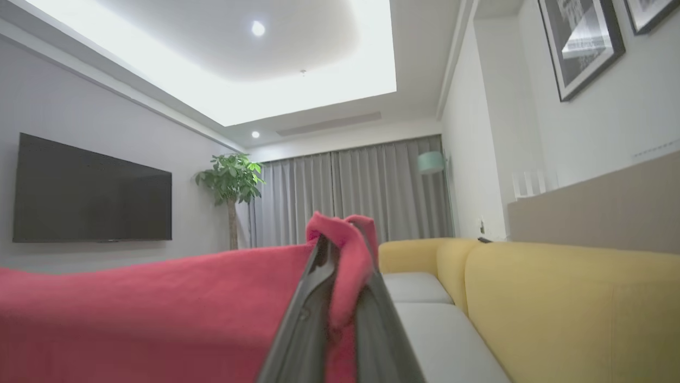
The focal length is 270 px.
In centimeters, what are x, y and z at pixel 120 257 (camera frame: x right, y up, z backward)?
(-185.6, -55.8, -217.9)

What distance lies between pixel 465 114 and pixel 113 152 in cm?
307.0

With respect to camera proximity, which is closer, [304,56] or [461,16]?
[461,16]

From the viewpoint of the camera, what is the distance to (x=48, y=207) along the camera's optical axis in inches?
68.17

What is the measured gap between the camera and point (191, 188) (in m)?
3.110

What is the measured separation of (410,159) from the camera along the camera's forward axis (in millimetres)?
3694

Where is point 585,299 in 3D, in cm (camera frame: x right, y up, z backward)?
(43.4, -18.9, -44.6)

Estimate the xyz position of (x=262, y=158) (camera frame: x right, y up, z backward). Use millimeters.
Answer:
(-1194, 508, -4188)

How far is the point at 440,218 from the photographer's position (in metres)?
3.468

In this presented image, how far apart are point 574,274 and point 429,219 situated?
10.094ft

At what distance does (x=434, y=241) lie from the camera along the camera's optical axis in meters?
2.692

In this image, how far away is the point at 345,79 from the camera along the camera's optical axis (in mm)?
2956

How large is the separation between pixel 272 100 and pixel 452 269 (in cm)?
274.5

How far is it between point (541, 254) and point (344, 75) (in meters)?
2.619

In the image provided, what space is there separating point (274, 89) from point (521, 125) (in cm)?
245.3

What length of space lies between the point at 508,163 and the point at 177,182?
3093mm

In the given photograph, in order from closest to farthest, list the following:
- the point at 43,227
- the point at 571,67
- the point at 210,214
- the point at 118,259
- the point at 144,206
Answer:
the point at 571,67
the point at 43,227
the point at 118,259
the point at 144,206
the point at 210,214

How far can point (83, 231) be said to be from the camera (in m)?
1.911

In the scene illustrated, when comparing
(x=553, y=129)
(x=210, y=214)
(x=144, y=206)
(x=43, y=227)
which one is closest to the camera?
(x=553, y=129)

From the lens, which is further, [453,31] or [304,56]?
[304,56]

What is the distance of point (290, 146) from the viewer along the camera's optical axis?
4.095m

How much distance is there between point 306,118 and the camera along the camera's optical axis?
141.59 inches
